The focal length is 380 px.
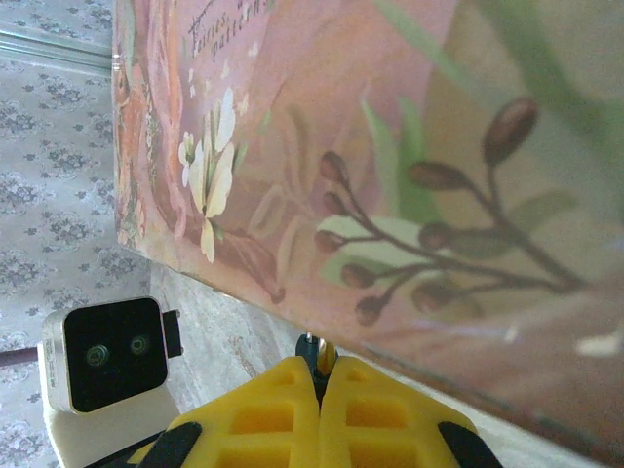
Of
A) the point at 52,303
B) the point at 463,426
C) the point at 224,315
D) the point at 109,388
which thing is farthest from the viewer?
the point at 52,303

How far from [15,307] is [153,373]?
1.631 ft

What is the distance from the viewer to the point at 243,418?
0.069 m

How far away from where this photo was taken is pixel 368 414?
2.85 inches

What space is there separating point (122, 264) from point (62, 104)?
28.1 cm

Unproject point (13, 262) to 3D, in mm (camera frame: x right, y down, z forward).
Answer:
(-427, 40, 536)

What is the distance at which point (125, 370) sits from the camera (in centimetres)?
16.2

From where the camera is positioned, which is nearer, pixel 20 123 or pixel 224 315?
pixel 224 315

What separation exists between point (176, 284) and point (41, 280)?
0.280m

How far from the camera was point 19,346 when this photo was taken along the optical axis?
52.0 centimetres

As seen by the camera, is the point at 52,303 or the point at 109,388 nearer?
the point at 109,388

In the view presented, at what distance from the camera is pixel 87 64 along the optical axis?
645 millimetres

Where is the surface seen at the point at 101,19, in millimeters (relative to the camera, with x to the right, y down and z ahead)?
(-331, -337, 589)

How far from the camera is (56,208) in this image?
1.904 ft

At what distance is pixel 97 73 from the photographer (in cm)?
65.9

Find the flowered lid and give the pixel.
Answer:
(389,146)

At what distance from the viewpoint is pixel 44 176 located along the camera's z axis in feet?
1.907

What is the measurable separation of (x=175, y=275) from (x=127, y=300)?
0.260 meters
